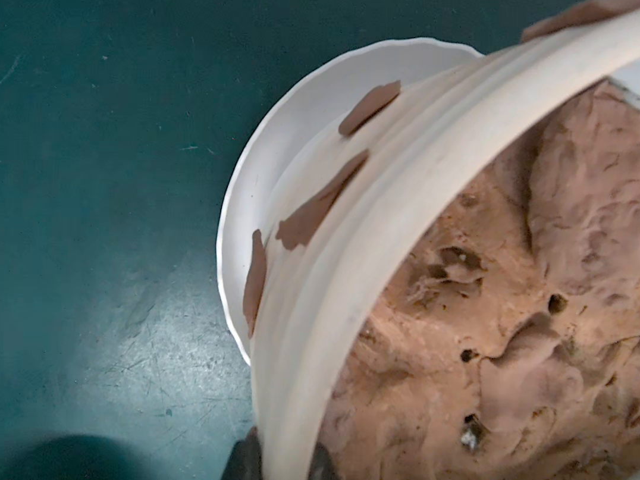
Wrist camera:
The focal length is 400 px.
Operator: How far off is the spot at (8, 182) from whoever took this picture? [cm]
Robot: About 20.0 cm.
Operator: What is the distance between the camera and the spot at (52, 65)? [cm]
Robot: About 19.3 cm.
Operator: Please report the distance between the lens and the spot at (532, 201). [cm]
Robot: About 13.3 cm.
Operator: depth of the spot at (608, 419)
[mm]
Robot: About 170 mm.
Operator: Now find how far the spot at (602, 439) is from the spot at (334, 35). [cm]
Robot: About 21.6 cm.
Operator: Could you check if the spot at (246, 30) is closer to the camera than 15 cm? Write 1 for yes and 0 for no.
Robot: 0
